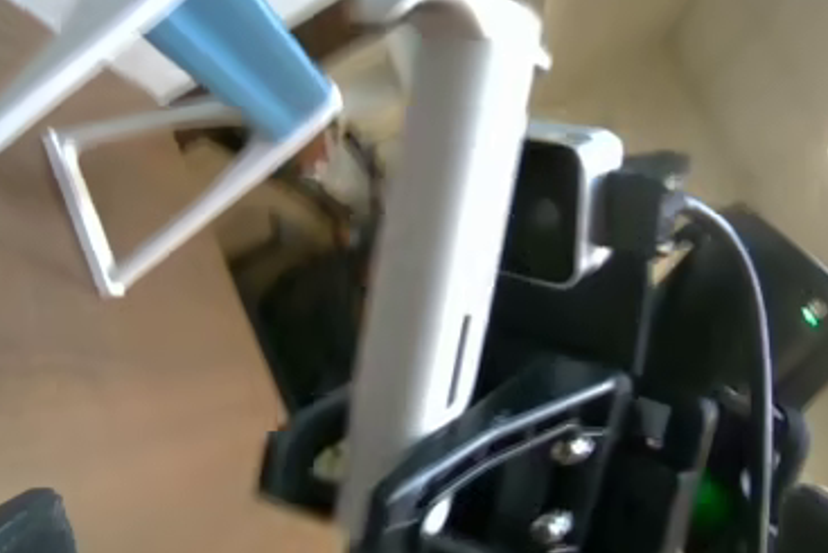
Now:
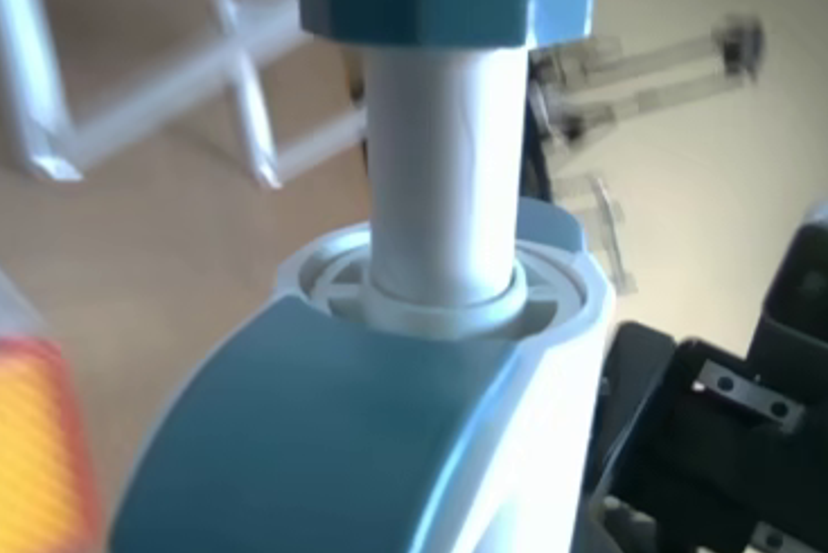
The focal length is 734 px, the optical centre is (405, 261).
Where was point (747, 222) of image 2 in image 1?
hidden
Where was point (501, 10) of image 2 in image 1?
moved
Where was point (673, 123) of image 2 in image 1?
hidden
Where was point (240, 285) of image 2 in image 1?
[88, 387]
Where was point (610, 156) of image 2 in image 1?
hidden
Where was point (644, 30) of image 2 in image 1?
hidden
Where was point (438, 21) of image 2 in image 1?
moved
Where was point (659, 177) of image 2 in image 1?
hidden
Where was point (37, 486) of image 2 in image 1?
out of view
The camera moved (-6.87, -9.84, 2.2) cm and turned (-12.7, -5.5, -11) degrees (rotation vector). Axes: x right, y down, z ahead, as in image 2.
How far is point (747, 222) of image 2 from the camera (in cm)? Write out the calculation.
Same point in image 1: hidden, so can't triangulate
Estimated depth ≈ 389.8 cm
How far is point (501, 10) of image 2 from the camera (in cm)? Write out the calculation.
Same point in image 1: it moved, so can't triangulate
Estimated depth ≈ 5.7 cm
